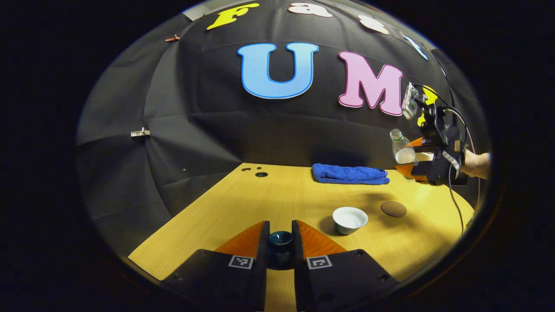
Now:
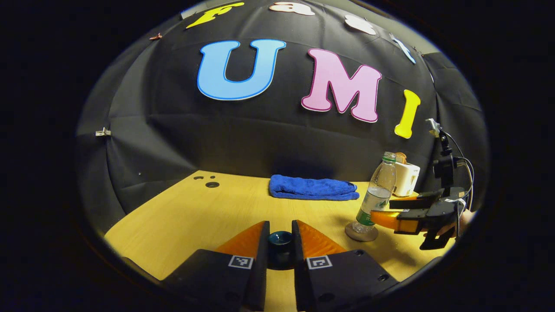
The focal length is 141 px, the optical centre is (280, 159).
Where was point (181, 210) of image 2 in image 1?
[241, 197]
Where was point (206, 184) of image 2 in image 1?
[256, 174]
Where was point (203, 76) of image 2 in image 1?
[247, 77]
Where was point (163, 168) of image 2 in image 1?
[208, 163]
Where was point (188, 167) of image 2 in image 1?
[233, 160]
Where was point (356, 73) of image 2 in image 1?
[381, 73]
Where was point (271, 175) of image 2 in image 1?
[312, 164]
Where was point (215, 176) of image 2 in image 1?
[261, 167]
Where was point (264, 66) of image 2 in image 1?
[304, 67]
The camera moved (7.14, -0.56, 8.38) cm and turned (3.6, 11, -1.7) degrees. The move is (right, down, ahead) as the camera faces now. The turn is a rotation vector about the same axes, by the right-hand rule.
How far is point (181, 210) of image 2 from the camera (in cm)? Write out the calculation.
In image 1: (241, 197)
Lens distortion: too large to triangulate
Depth ≈ 29.6 cm
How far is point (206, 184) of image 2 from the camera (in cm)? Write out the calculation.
In image 1: (256, 174)
Lens distortion: too large to triangulate
Depth ≈ 51.4 cm
